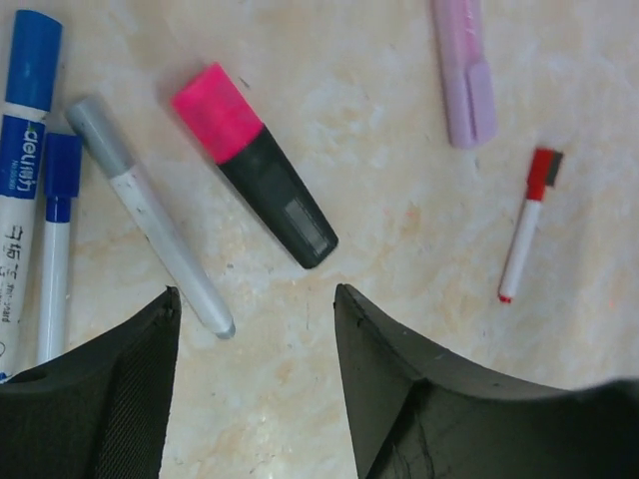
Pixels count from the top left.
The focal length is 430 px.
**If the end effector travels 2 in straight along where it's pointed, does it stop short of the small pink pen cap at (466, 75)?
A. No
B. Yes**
B. Yes

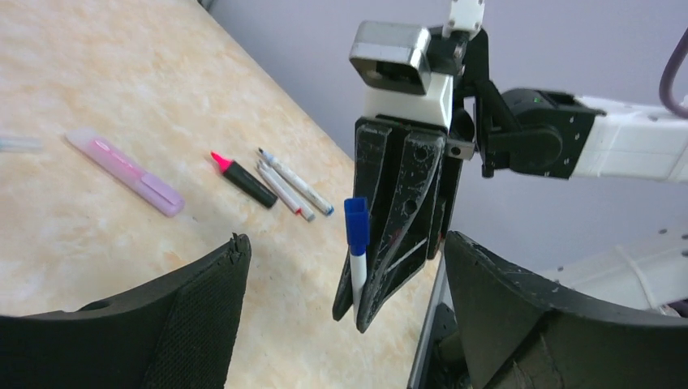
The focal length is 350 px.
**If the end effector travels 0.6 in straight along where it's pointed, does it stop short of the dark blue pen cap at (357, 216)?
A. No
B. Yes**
B. Yes

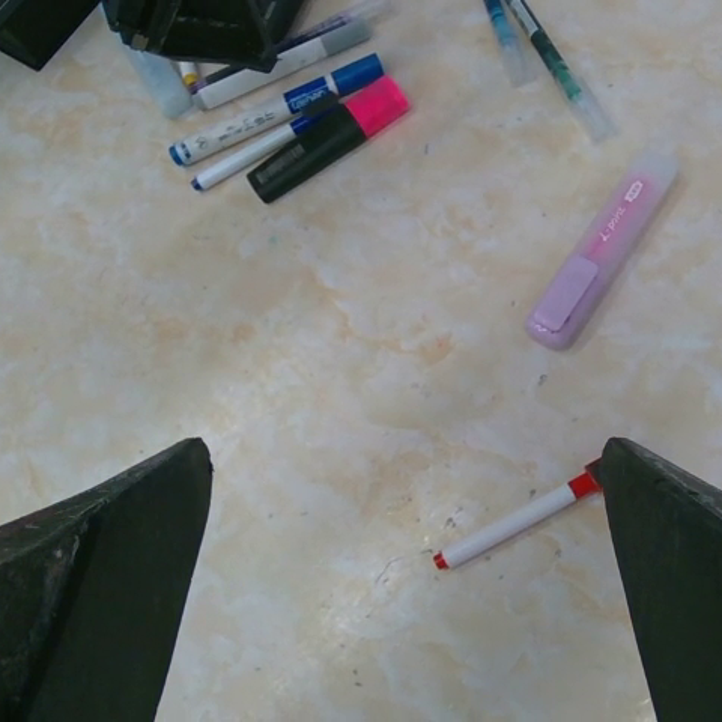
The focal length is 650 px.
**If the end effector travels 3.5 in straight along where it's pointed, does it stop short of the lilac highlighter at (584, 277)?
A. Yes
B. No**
A. Yes

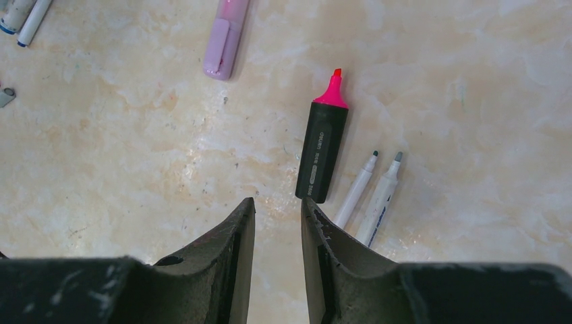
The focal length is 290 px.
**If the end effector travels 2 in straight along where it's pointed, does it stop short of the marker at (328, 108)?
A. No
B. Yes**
B. Yes

